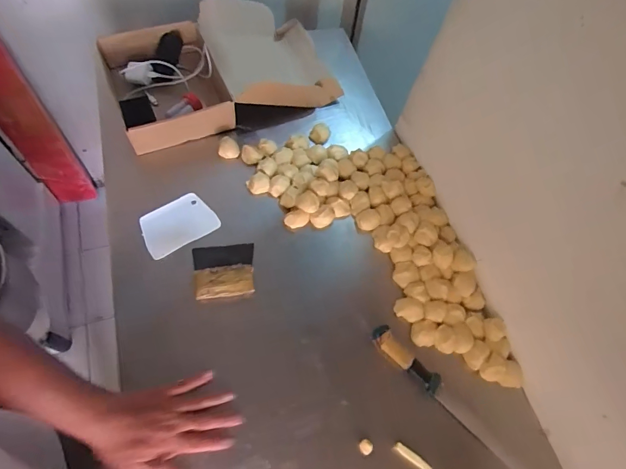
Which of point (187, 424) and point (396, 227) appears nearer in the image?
point (187, 424)

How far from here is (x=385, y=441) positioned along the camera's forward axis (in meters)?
0.570

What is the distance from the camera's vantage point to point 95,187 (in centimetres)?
156.0

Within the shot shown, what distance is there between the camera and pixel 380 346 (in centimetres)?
62.9

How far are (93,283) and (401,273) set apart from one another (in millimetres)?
1245

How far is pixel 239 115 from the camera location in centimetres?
79.3

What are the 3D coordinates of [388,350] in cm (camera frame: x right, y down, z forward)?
(12.2, 18.8, 62.6)

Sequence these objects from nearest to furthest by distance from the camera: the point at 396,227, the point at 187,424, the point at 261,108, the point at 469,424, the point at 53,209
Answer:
the point at 187,424
the point at 469,424
the point at 396,227
the point at 261,108
the point at 53,209

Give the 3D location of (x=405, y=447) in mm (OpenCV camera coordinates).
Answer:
(137, 316, 570)

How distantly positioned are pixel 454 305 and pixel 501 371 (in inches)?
4.78

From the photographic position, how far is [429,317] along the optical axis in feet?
2.121

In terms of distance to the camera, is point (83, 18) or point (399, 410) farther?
point (83, 18)

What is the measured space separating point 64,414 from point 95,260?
3.739 ft

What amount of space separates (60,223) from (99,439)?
1.320 m

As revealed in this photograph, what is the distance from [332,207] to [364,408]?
0.353 metres

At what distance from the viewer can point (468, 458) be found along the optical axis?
22.29 inches

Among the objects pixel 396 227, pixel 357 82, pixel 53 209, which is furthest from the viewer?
pixel 53 209

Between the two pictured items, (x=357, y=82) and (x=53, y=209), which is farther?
(x=53, y=209)

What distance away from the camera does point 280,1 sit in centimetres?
138.6

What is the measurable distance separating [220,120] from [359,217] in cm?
34.1

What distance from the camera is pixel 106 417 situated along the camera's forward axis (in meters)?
0.499

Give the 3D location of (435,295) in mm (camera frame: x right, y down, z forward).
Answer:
(211, 105, 665)

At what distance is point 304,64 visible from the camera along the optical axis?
101.7cm
